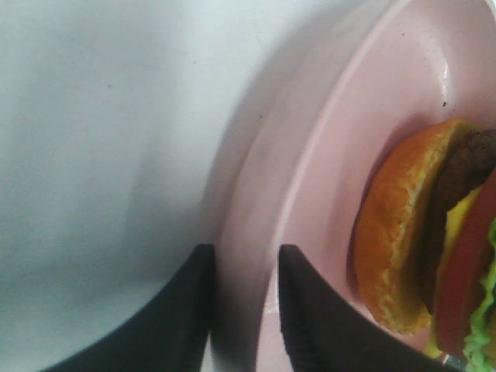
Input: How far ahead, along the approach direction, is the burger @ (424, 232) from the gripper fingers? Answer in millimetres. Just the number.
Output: 36
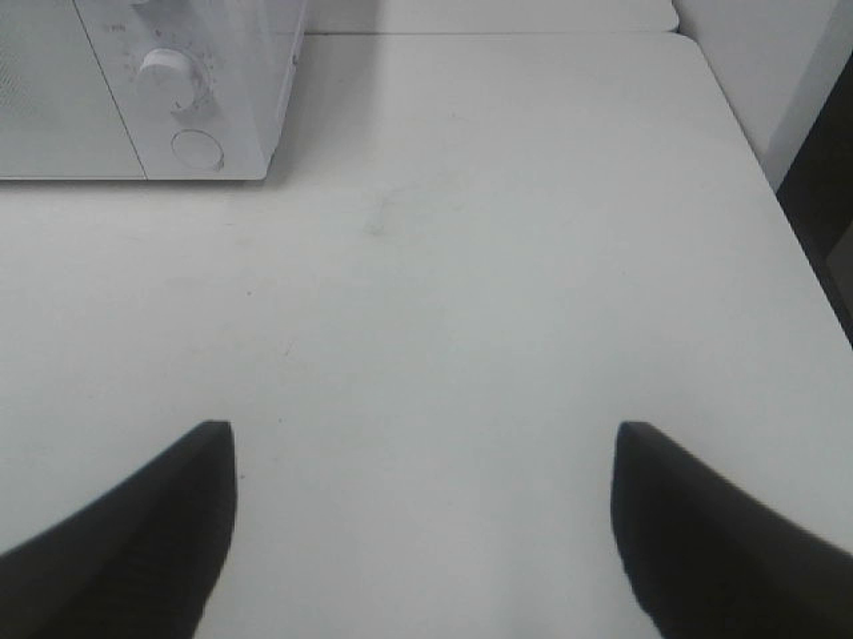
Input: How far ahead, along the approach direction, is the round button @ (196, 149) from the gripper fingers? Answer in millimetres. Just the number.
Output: 404
